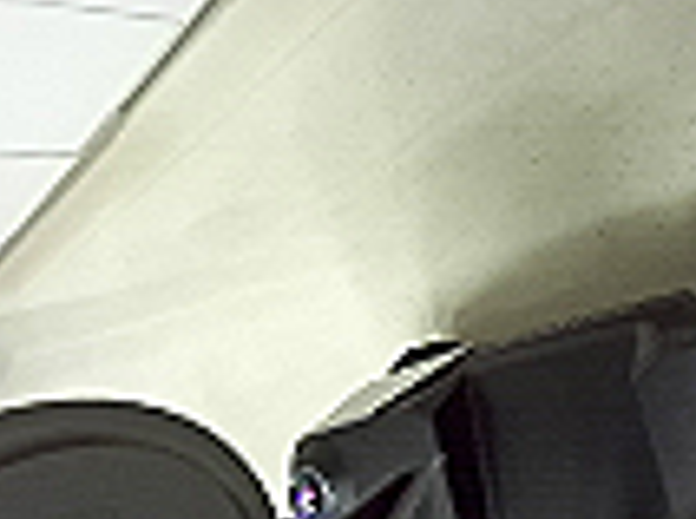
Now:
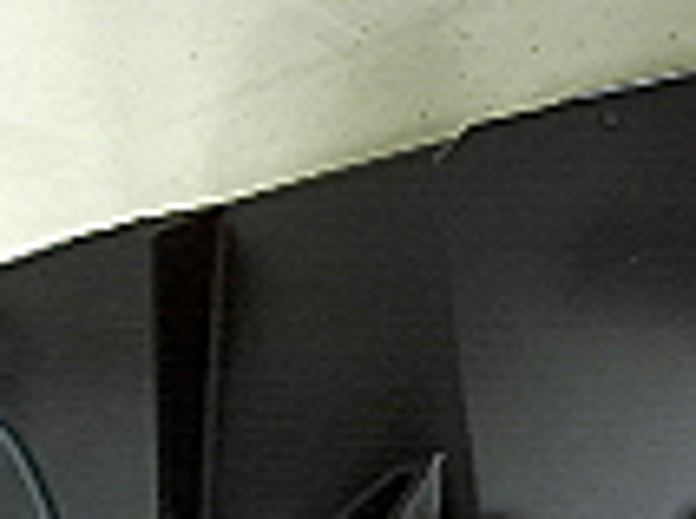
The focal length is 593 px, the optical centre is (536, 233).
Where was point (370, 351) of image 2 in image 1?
[603, 502]
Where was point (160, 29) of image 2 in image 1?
[370, 164]
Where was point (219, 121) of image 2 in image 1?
[430, 235]
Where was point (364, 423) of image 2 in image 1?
out of view
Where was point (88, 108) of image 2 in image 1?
[332, 231]
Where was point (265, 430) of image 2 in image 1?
out of view
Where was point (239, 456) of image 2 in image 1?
out of view
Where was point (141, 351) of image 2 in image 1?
[443, 502]
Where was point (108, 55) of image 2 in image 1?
[337, 189]
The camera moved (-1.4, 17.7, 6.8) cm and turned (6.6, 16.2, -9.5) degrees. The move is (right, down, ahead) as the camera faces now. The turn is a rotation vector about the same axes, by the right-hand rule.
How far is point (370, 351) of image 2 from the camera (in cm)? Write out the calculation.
In image 1: (603, 502)
Lens distortion: small
With the camera's turn undone = (603, 502) rotated by (-6.6, -16.2, 9.5) degrees = (378, 589)
Parallax in y = 589 - 351 = 238 px
Pixels from centre = 589 - 233 = 356 px
Depth = (focal length · move down - pixels from centre · move ahead) / parallax = (593 · 17.7 - 356 · 6.8) / 238 = (10496.1 - 2420.8) / 238 = 8075.3 / 238 = 33.9 cm
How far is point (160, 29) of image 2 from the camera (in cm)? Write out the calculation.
In image 1: (370, 164)
Lens distortion: small
With the camera's turn undone = (370, 164) rotated by (-6.6, -16.2, 9.5) degrees = (182, 184)
Parallax in y = 184 - 29 = 155 px
Pixels from centre = 184 - 233 = -49 px
Depth = (focal length · move down - pixels from centre · move ahead) / parallax = (593 · 17.7 - (-49) · 6.8) / 155 = (10496.1 - (-333.2)) / 155 = 10829.3 / 155 = 69.9 cm
